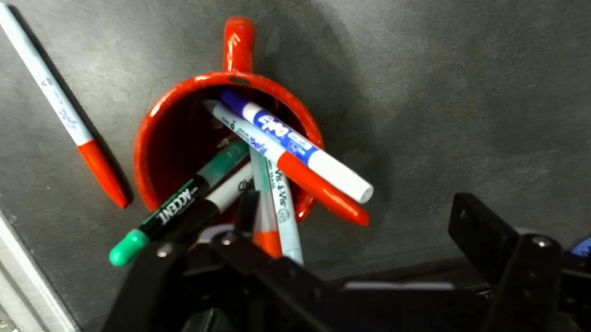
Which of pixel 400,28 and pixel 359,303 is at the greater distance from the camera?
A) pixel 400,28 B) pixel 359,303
A
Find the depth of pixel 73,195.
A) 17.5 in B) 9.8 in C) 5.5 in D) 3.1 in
B
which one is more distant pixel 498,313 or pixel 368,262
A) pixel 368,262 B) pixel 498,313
A
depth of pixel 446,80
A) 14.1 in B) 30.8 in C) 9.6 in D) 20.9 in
C
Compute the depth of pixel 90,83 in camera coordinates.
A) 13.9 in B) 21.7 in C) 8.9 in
C
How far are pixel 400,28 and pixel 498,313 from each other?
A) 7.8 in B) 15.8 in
A
